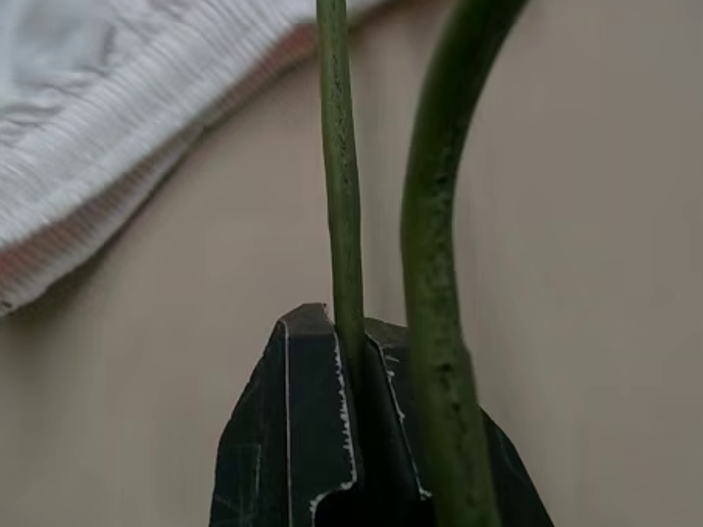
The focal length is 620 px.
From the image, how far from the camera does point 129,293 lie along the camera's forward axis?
0.168 metres

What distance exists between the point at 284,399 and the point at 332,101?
0.049 metres

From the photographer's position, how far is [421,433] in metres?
0.062

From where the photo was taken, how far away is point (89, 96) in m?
0.168

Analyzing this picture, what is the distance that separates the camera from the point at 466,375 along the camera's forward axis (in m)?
0.062

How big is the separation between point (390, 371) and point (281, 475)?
0.018 m

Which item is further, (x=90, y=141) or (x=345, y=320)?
(x=90, y=141)

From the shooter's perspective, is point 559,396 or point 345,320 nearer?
point 345,320

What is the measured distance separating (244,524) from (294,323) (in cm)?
2.9

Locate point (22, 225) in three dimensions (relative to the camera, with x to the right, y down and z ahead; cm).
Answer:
(-8.3, -1.0, 14.8)

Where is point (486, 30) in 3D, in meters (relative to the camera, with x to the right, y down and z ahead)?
(0.013, -0.023, 0.064)

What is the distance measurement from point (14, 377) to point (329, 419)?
0.425 feet

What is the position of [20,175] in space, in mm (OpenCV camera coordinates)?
(-87, -23, 155)

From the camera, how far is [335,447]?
0.200ft

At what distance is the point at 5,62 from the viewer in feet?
0.549

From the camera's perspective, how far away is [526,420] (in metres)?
0.177

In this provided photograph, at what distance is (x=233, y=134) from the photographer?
0.188m

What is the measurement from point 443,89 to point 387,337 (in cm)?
3.1

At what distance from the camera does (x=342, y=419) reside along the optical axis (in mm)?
64

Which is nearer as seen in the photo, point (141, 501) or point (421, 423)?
point (421, 423)

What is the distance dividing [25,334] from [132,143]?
6.1 centimetres
